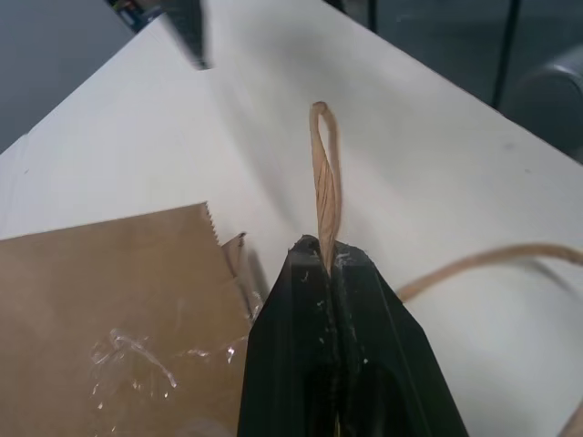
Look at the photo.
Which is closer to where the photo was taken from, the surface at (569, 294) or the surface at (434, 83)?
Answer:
surface at (569, 294)
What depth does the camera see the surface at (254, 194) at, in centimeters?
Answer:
19.9
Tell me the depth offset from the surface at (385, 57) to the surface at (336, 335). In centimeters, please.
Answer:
-15.2
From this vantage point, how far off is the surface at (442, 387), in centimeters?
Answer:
5.7
